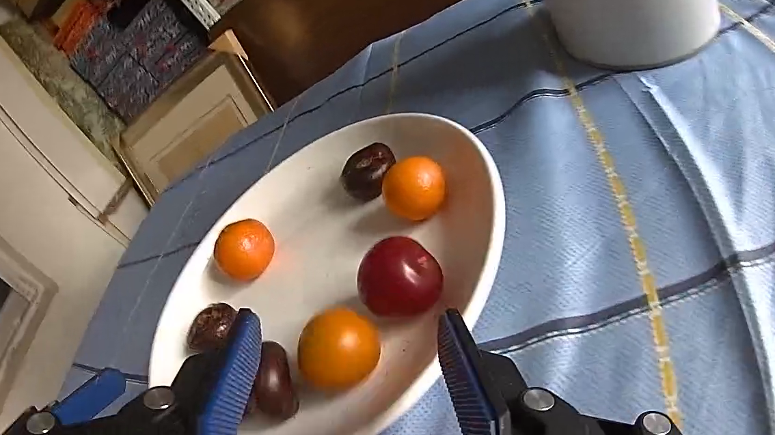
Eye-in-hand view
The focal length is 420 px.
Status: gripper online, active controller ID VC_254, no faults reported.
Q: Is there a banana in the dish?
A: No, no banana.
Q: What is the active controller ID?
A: The active controller ID is VC_254.
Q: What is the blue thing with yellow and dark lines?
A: It is a tablecloth.
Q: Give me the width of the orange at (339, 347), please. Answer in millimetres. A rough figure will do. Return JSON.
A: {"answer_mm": 37}
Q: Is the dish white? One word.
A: Yes
